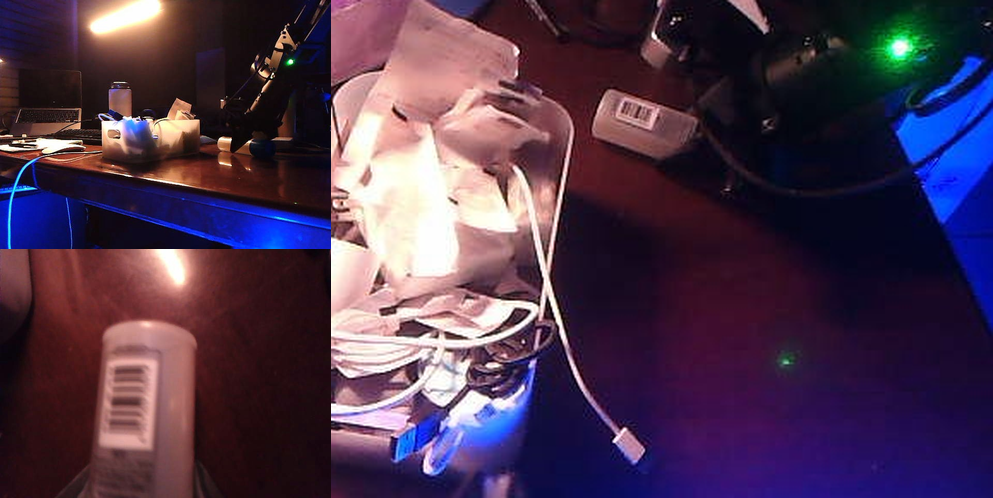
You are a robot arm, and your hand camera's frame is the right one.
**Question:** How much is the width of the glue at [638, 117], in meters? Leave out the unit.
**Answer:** 0.038

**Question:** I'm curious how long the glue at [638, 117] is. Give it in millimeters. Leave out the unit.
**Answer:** 75

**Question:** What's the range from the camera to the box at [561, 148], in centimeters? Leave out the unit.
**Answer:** 49.9

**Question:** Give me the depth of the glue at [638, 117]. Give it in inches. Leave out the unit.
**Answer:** 22.6

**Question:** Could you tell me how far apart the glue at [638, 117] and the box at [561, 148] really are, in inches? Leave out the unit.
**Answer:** 3.8

